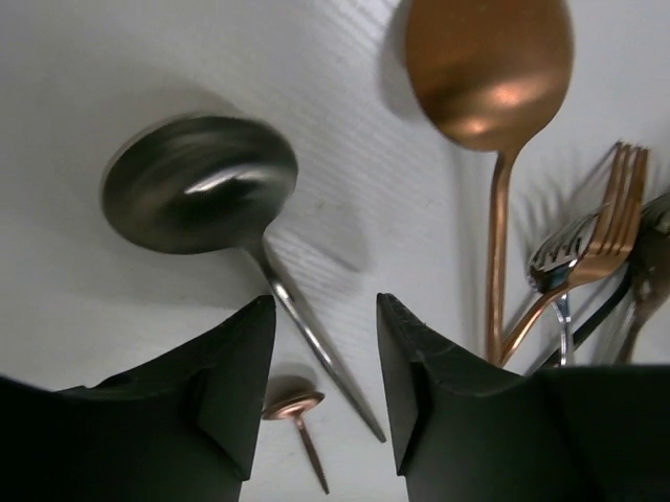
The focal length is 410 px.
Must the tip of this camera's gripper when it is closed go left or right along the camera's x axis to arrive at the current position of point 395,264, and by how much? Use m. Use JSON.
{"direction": "right", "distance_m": 0.027}

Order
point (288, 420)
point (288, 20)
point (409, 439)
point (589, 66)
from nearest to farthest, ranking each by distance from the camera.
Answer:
point (409, 439) → point (288, 20) → point (589, 66) → point (288, 420)

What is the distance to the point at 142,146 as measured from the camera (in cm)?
8.8

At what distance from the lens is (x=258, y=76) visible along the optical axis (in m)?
0.10

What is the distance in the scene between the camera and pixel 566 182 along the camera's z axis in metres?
0.16

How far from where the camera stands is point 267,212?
11.1cm

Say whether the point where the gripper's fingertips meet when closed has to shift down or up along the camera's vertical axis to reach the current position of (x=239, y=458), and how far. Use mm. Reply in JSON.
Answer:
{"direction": "down", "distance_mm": 31}

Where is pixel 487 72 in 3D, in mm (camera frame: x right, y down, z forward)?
(39, -48, 106)

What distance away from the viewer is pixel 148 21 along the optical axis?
8.9 centimetres

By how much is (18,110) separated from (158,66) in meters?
0.03

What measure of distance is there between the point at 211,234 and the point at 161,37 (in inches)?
1.84

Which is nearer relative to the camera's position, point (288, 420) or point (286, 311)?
point (286, 311)

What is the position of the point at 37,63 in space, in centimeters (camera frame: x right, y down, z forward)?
(-6.5, -4.2, 8.7)

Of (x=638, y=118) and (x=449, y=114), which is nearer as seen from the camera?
(x=449, y=114)

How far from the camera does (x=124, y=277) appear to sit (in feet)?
0.40

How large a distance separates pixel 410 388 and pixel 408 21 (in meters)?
0.09

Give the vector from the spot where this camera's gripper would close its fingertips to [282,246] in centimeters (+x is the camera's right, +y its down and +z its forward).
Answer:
(-1.2, -2.0, -1.6)

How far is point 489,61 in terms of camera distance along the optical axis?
0.345 feet

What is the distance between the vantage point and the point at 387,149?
4.92 inches

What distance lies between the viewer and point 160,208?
94 mm

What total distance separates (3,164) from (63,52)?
0.03 meters

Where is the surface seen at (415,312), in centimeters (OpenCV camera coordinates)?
(3.3, 2.4, 17.4)

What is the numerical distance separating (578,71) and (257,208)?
0.11 m

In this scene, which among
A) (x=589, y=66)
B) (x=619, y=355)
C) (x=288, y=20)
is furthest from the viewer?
(x=619, y=355)

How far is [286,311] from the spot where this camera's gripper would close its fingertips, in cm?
1.4

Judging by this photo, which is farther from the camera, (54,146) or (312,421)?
(312,421)

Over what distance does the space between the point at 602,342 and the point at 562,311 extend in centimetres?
6.4
